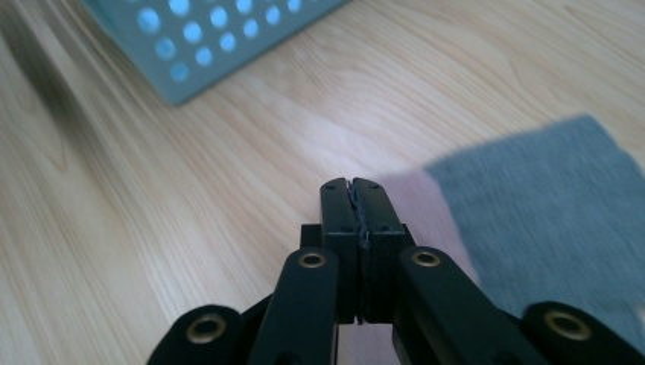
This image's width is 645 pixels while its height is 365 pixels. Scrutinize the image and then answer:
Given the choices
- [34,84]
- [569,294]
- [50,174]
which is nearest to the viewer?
[569,294]

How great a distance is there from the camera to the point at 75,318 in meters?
0.141

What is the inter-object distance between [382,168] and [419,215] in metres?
0.029

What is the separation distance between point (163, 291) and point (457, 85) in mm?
183

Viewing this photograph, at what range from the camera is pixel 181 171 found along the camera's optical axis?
169mm

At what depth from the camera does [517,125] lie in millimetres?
174

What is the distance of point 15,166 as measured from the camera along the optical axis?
0.174 metres

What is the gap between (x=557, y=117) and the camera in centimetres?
17.5

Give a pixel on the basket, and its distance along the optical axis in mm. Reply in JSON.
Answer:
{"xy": [206, 46], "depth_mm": 166}

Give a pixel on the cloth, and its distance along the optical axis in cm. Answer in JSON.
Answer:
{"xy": [549, 206], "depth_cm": 15.5}

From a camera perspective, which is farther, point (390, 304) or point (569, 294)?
point (569, 294)

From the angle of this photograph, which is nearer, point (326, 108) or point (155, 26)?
point (155, 26)

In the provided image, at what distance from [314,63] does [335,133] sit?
0.050 metres

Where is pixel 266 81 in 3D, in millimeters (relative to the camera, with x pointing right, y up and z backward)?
(-31, 59, -191)

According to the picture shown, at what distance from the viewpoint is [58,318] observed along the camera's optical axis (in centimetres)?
14.2

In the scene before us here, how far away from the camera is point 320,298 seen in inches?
2.36

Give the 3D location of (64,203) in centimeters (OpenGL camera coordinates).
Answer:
(-12.9, -1.0, -16.4)

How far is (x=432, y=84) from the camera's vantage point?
0.186 meters

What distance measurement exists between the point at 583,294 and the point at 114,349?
0.647ft
